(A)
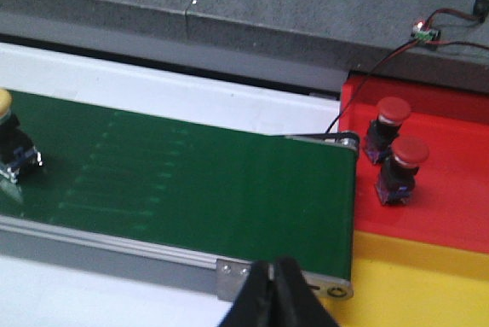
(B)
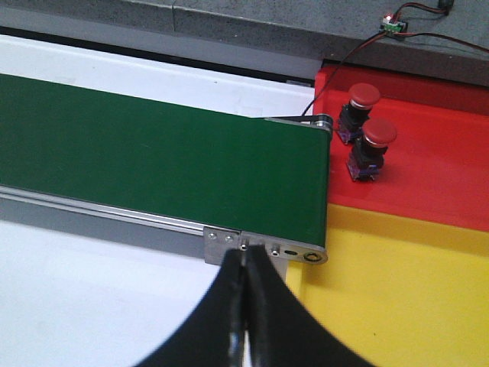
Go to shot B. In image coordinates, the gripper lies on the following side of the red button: left.
